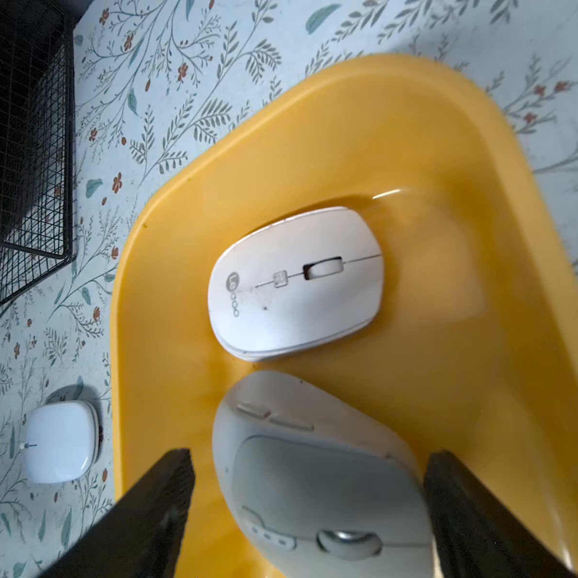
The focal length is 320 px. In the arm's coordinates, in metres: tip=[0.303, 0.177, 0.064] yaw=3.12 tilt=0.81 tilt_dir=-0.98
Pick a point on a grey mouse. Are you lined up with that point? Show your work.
Grey mouse: pixel (313, 490)
Where the gripper would land if it went straight down: (325, 459)
Error right in the picture ≈ -0.004 m
Error up in the picture ≈ -0.008 m
Picture right, in the arm's axes = (cos(yaw), sin(yaw)) = (cos(3.12), sin(3.12)) = (-1.000, 0.022)
Picture up, in the arm's axes = (-sin(yaw), cos(yaw)) = (-0.022, -1.000)
Move = error right * picture right + error up * picture up = -0.004 * (-1.000, 0.022) + (-0.008) * (-0.022, -1.000) = (0.004, 0.008) m
Target = tip + move = (0.303, 0.177) + (0.004, 0.008) = (0.307, 0.185) m
Length of the move = sqrt(0.004^2 + 0.008^2) = 0.009 m
Lined up (within 0.02 m)? 0.009 < 0.02, so yes
